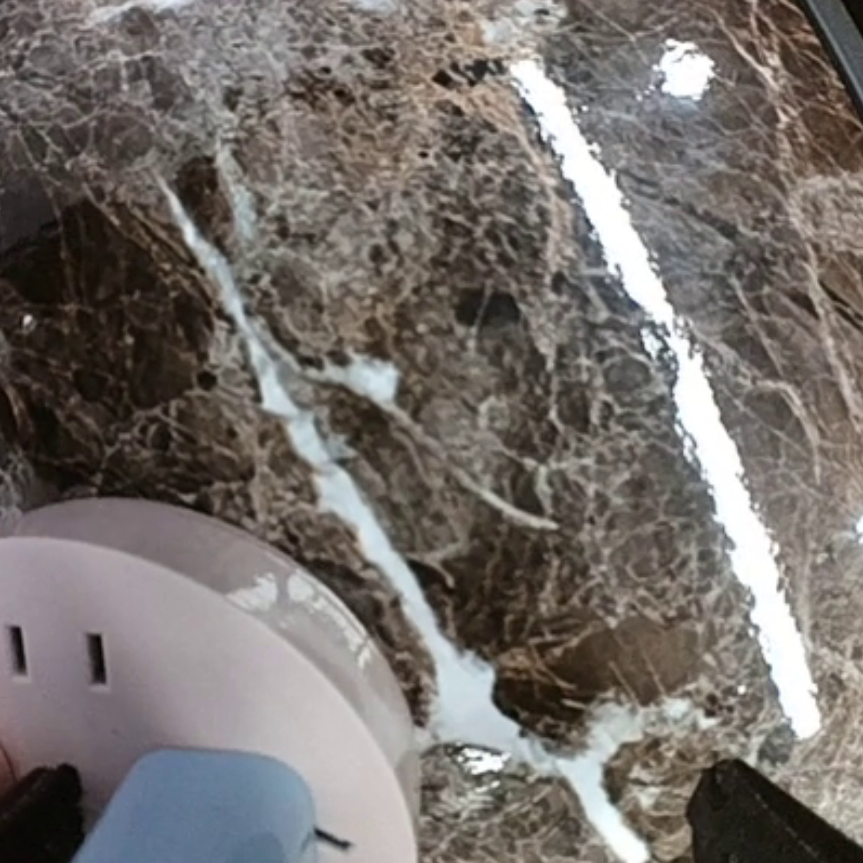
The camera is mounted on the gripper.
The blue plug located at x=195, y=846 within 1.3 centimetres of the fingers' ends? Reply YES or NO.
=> NO
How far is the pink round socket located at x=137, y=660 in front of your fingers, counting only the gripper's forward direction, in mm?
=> 9 millimetres
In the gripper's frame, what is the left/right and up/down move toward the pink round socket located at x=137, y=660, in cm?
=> left by 3.5 centimetres and up by 2.1 centimetres
